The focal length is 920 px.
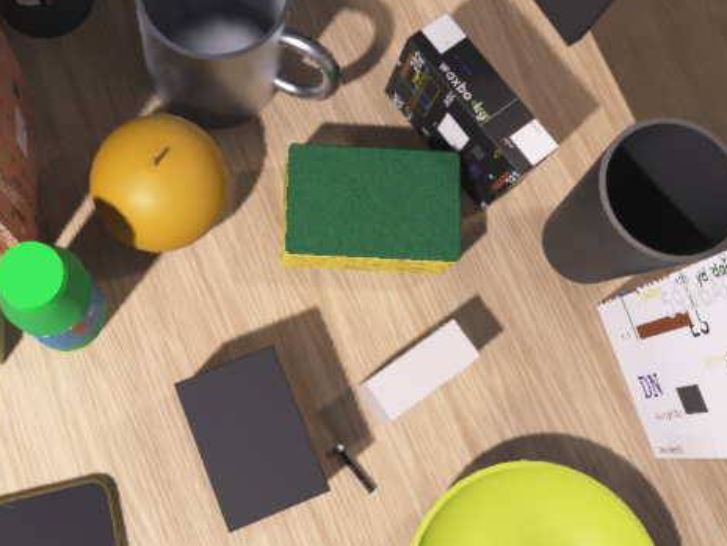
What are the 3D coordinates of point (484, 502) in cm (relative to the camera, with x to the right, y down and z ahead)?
(6.4, 12.2, 50.9)

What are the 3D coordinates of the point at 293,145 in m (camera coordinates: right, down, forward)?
(-0.038, -0.070, 0.503)

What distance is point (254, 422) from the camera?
457 millimetres

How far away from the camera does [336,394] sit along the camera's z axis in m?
0.519

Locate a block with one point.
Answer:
(251,438)

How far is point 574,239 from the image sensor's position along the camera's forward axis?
0.498 m

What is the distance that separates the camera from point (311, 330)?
0.524 m

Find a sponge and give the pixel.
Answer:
[372,209]

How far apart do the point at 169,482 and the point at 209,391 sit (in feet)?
0.236

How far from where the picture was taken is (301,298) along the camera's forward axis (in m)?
0.527

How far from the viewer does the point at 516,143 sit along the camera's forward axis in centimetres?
48.6

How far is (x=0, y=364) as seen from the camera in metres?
0.490

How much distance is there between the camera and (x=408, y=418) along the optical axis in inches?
20.57
